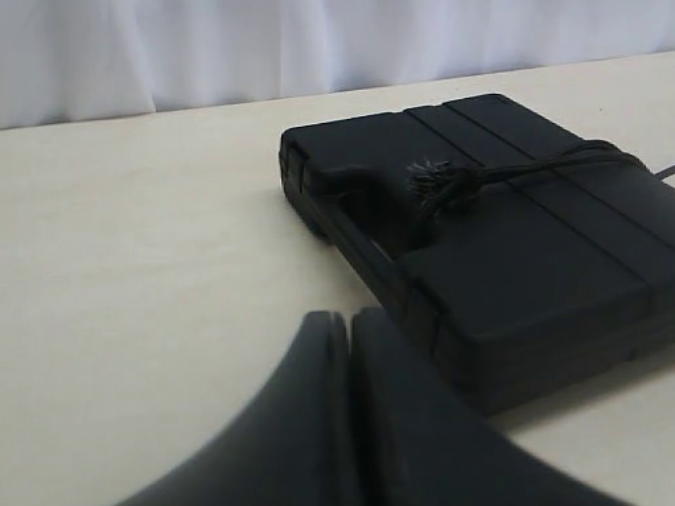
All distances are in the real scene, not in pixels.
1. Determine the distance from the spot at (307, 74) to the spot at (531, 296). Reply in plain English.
Straight-line distance, the spot at (307, 74) to the spot at (531, 296): 0.425 m.
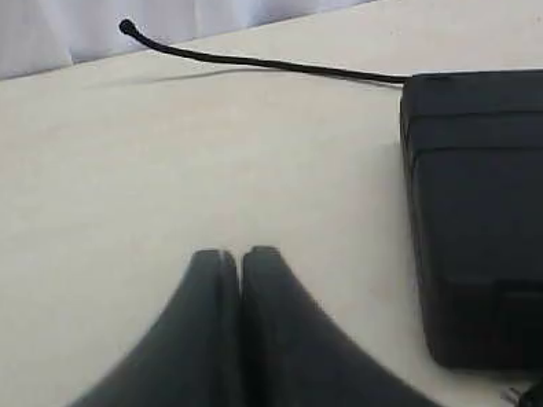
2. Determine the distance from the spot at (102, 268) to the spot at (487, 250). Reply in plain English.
Straight-line distance, the spot at (102, 268) to the spot at (487, 250): 0.223 m.
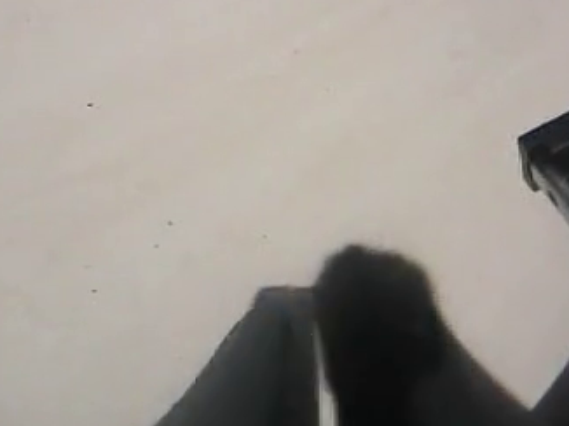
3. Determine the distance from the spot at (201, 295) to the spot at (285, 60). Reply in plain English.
Straight-line distance, the spot at (201, 295) to the spot at (285, 60): 0.201 m.
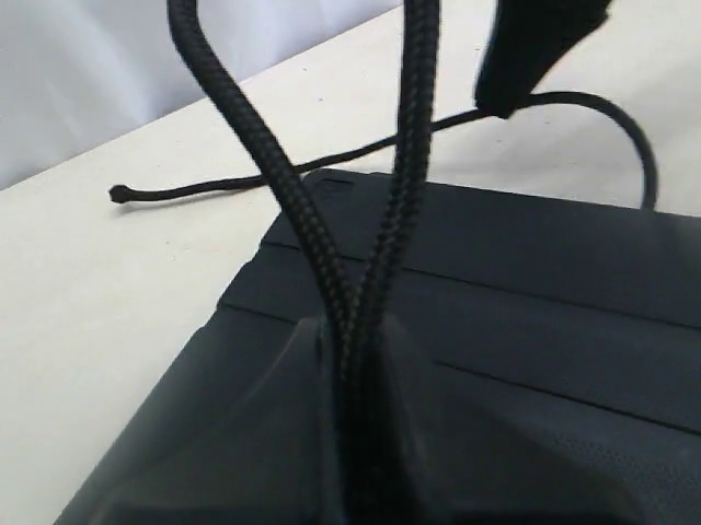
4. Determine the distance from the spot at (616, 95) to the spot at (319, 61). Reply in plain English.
Straight-line distance, the spot at (616, 95) to the spot at (319, 61): 0.250 m.
